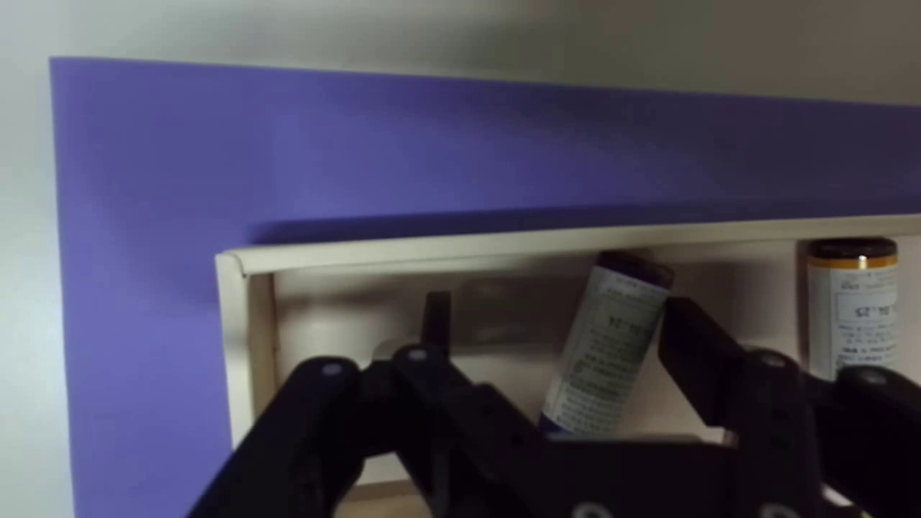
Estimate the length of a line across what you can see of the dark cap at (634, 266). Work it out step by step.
Actual span ≈ 2.4 cm
Edge pixels: (599, 254), (673, 279)
Span in the image = √((673 − 599)² + (279 − 254)²) = 78 px
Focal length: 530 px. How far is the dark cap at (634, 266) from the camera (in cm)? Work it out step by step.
Depth = focal length × actual span ÷ span in the image = 530 × 2.4 ÷ 78 = 16.3 cm
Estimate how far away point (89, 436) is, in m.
0.166
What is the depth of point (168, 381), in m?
0.167
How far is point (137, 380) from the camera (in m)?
0.166
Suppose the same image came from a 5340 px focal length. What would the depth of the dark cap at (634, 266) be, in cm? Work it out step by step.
Depth = focal length × actual span ÷ span in the image = 5340 × 2.4 ÷ 78 = 164.3 cm
